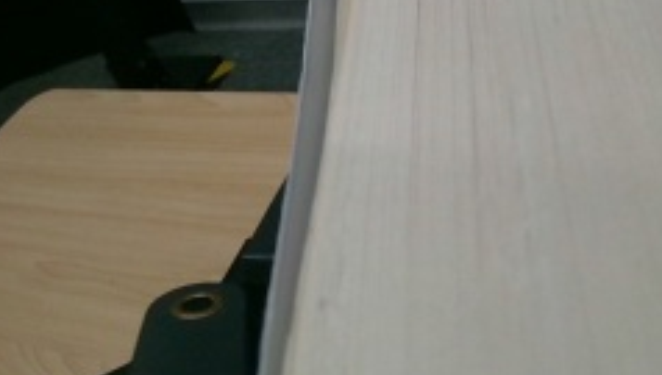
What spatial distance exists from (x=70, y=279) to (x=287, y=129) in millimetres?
175

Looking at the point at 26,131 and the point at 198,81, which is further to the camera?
the point at 198,81

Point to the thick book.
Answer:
(554, 190)

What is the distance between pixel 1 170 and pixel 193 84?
112.2 centimetres

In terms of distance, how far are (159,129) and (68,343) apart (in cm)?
18.9

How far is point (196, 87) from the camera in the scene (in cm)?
161.9

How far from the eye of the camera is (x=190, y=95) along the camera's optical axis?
53.3 centimetres

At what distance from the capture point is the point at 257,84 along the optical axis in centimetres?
157.8

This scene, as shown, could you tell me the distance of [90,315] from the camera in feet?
1.304

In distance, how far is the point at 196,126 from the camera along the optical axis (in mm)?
502

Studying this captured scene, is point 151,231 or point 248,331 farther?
point 151,231

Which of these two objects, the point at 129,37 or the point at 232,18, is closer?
the point at 129,37

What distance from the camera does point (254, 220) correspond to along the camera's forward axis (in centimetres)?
40.8

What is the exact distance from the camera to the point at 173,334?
0.072 metres

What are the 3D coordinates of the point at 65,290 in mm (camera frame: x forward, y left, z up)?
(419, 168, -66)

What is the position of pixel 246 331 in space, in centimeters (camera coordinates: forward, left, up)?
(7.2, 0.9, -1.6)

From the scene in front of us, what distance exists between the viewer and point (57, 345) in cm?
38.9

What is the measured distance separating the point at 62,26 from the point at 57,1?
0.259 feet
